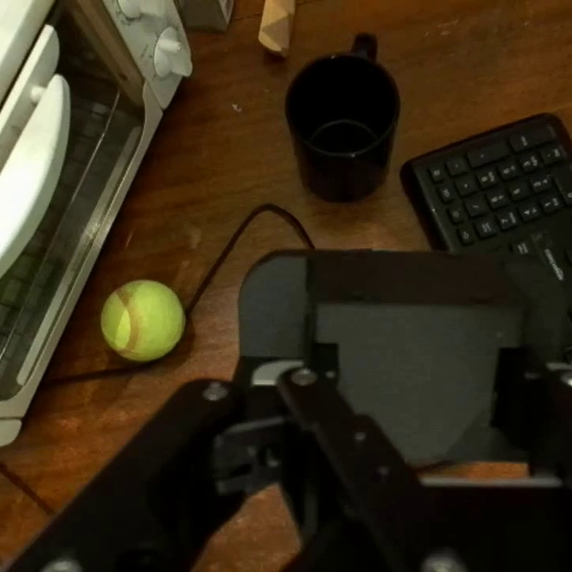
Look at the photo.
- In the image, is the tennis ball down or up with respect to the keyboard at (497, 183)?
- down
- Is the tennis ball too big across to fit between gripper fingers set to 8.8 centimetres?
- no
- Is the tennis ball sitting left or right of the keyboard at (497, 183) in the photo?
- left
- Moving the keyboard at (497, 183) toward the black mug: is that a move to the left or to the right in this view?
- left
